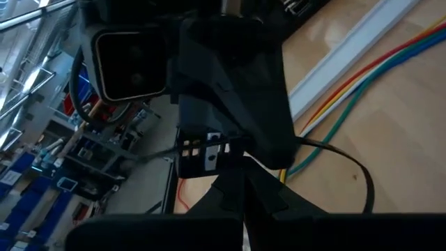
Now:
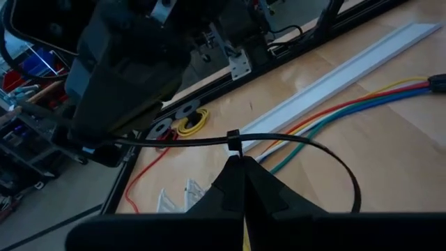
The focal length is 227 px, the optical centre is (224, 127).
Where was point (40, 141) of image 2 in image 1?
[105, 151]
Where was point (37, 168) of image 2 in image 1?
[109, 174]
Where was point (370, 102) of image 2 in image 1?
[426, 40]
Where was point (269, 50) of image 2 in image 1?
[287, 9]
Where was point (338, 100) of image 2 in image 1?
[381, 48]
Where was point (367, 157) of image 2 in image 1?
[433, 114]
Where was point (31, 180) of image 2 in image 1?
[108, 185]
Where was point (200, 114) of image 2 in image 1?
hidden
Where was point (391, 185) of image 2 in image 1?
out of view
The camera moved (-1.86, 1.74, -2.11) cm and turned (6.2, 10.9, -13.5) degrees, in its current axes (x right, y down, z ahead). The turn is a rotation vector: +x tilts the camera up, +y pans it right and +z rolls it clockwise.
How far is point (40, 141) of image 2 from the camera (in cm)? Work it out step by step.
Same point in image 1: (105, 151)
Lens distortion: small
Without the rotation = (105, 151) rotated by (-6.2, -10.9, 13.5) degrees = (36, 143)
Shift in x = 36 − 40 = -4 px, too small to triangulate
Depth ≈ 294.4 cm
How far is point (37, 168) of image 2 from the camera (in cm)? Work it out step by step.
Same point in image 1: (109, 174)
Lens distortion: small
Without the rotation = (109, 174) rotated by (-6.2, -10.9, 13.5) degrees = (32, 170)
Shift in x = 32 − 37 = -5 px, too small to triangulate
Depth ≈ 296.0 cm
